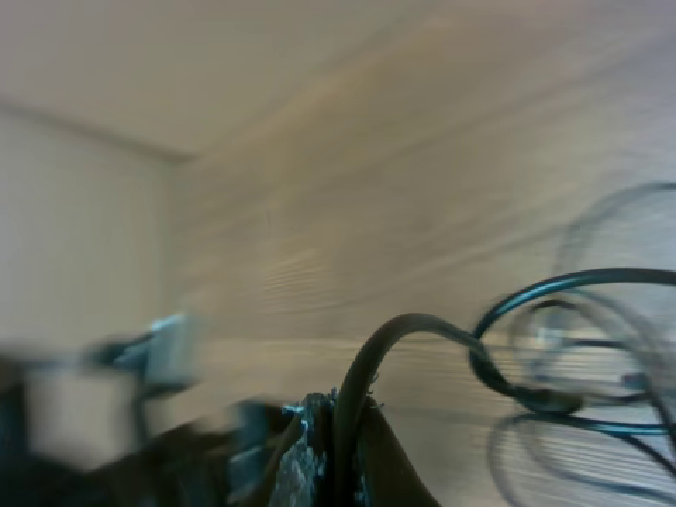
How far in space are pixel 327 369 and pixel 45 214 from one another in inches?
25.61

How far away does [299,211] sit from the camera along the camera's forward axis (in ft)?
2.152

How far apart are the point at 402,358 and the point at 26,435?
14.20 inches

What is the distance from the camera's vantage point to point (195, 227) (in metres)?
0.923

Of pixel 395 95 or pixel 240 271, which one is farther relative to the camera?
pixel 240 271

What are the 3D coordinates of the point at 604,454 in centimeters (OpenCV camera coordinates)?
(19.7, 14.8, 32.9)

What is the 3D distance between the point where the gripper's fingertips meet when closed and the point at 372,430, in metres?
0.021

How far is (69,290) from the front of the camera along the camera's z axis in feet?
2.873

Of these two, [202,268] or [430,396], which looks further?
[202,268]

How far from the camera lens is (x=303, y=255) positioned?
63.8cm

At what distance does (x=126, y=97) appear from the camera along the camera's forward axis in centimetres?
74.1

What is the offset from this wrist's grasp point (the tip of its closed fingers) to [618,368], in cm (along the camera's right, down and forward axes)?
(20.5, 5.0, 23.4)

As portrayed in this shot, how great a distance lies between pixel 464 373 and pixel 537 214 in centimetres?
16.1

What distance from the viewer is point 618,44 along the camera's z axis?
35.4cm

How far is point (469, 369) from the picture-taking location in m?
0.422

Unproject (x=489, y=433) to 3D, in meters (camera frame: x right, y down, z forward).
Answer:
(0.134, 0.159, 0.400)

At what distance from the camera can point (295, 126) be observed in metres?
0.692

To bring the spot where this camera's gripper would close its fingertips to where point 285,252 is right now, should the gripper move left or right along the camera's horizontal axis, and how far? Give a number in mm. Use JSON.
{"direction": "left", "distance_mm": 79}

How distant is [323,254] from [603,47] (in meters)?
0.378

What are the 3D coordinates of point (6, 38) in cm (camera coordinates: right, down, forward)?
(-43.7, -28.3, 60.8)

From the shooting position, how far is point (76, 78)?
0.694 metres

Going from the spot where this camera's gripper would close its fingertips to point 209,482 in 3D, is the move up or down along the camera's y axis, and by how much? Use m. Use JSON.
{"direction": "down", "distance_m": 0.079}

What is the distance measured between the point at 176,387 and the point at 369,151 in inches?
14.91

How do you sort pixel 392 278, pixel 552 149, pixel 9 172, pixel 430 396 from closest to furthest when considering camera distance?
pixel 552 149
pixel 430 396
pixel 392 278
pixel 9 172

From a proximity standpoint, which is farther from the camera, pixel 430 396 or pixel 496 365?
pixel 430 396

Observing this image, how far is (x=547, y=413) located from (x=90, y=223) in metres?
0.876

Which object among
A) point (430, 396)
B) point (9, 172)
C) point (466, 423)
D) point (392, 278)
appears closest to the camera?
point (466, 423)
